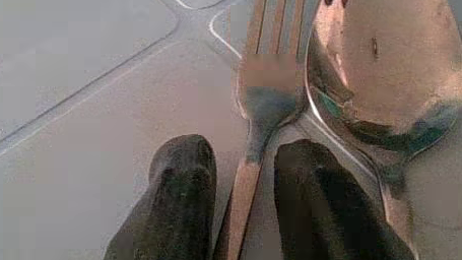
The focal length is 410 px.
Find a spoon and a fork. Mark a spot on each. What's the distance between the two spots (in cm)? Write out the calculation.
Spoon: pixel (386, 64), depth ≈ 10.8 cm
Fork: pixel (271, 99), depth ≈ 11.9 cm
Difference across the image ≈ 2.9 cm
Depth difference = 11.9 - 10.8 = 1.1 cm
Straight-line distance = √(difference across the image² + depth difference²) = √(2.9² + 1.1²) = 3.1 cm
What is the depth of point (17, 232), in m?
0.10
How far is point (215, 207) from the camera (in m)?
0.10
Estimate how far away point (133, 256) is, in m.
0.06
